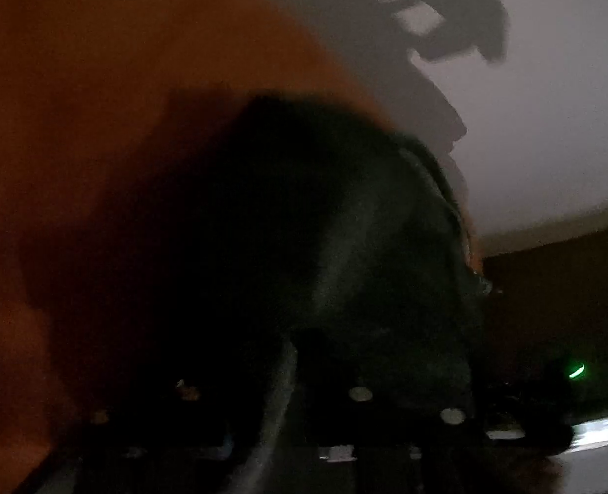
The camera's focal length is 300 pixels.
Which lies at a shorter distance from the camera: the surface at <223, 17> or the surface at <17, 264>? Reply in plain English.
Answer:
I'd say the surface at <17, 264>.
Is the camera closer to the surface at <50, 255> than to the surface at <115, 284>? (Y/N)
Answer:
Y
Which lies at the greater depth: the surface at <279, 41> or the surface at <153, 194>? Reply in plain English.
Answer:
My answer is the surface at <279, 41>.
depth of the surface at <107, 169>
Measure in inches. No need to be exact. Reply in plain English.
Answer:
Somewhere near 6 inches.
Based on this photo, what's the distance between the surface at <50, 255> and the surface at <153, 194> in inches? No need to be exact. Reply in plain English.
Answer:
Estimated: 3 inches.
